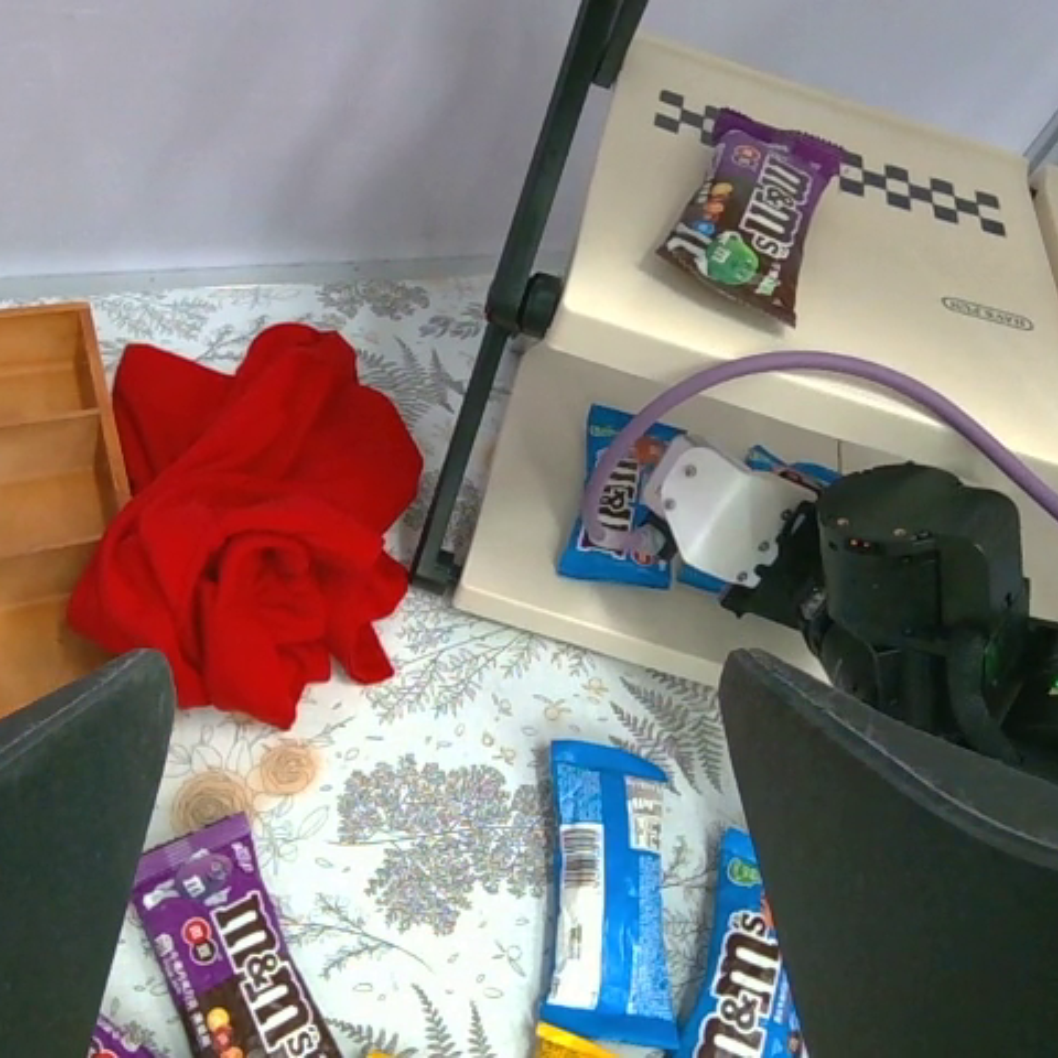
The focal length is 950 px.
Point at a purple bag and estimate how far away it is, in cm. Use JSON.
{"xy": [232, 959], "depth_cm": 40.4}
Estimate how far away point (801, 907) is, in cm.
11.6
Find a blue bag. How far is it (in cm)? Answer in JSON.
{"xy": [607, 880], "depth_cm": 45.2}
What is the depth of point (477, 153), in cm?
66.7
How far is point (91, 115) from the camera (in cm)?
56.9
